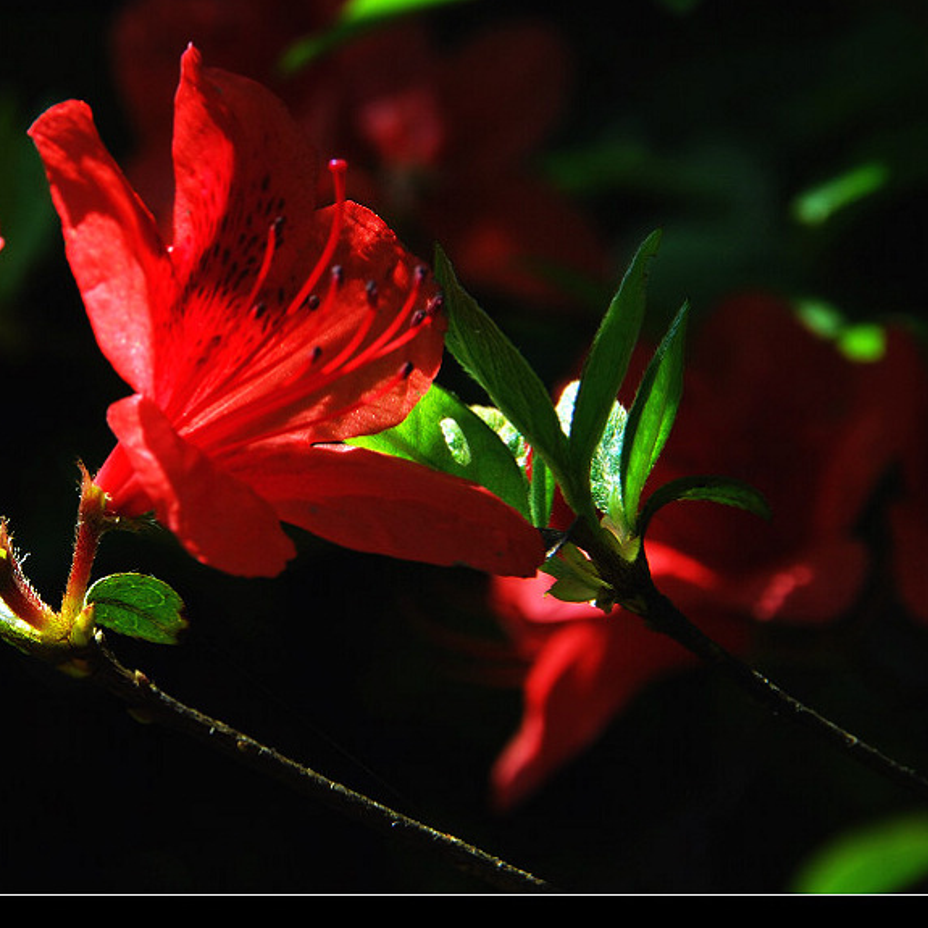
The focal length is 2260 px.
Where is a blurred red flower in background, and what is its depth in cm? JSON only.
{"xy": [715, 547], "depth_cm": 25.0}
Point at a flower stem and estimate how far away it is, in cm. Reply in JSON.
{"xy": [302, 775], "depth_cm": 18.5}
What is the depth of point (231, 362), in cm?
20.0
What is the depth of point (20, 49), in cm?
37.1
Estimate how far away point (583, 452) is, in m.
0.190
